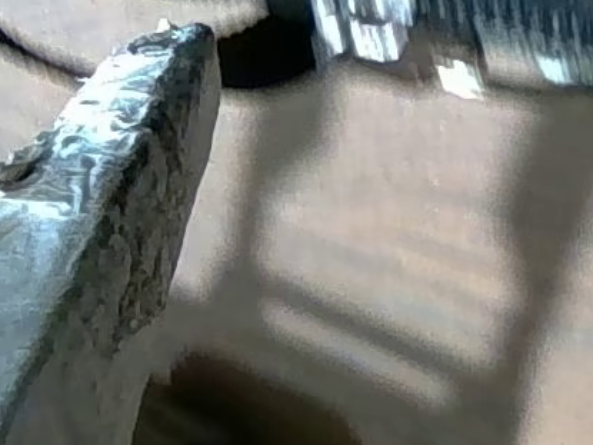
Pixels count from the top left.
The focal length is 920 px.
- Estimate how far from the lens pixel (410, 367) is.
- 31.6 cm
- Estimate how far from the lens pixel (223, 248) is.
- 33.9 cm
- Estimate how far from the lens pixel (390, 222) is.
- 29.3 cm
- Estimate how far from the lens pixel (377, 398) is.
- 33.0 cm
